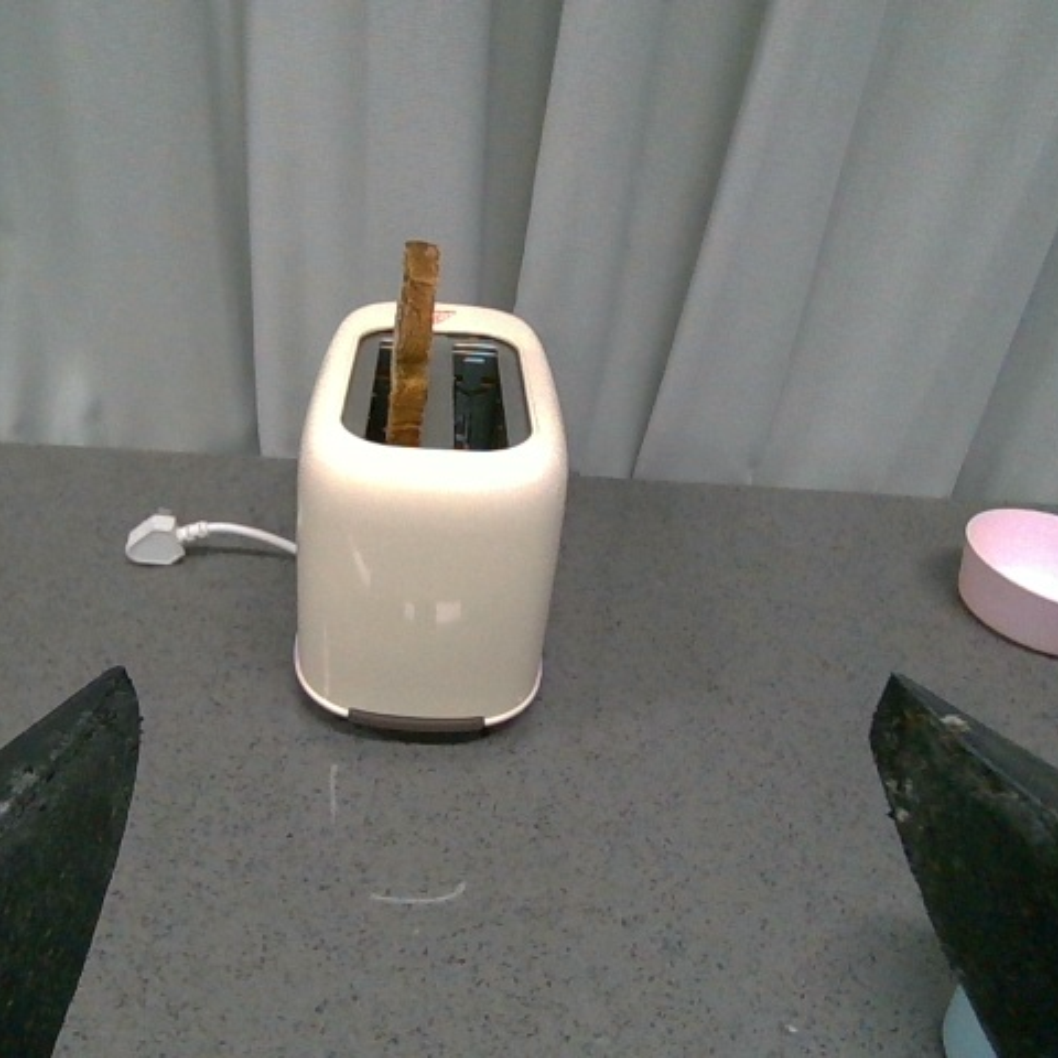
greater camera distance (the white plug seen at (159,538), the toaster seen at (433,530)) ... white plug
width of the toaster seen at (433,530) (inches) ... 4.8
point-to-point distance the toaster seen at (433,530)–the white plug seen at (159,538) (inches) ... 10.1
